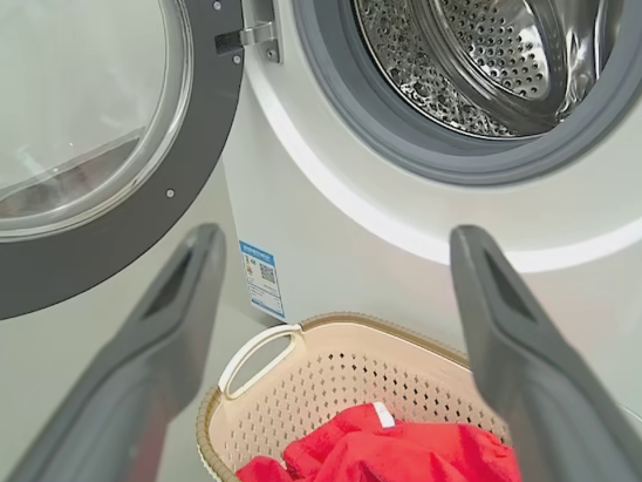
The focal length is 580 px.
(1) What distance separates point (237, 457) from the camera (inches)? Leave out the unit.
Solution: 21.0
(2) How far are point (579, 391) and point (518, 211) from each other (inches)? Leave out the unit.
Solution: 17.1
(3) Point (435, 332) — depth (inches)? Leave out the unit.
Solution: 23.2
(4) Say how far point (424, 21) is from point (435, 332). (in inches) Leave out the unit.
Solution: 18.5
